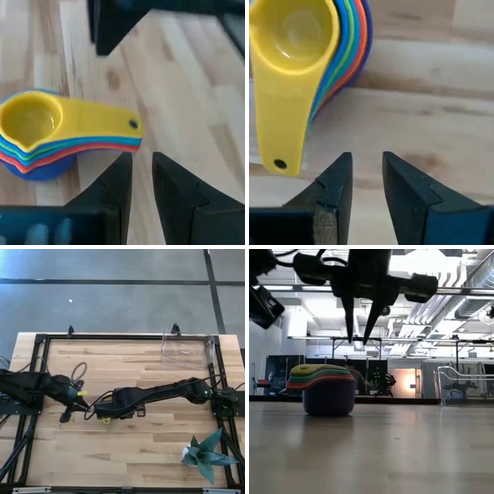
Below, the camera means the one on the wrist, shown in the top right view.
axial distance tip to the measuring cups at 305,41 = 53 mm.
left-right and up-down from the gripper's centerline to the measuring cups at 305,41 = 38 mm to the left, 55 mm up.
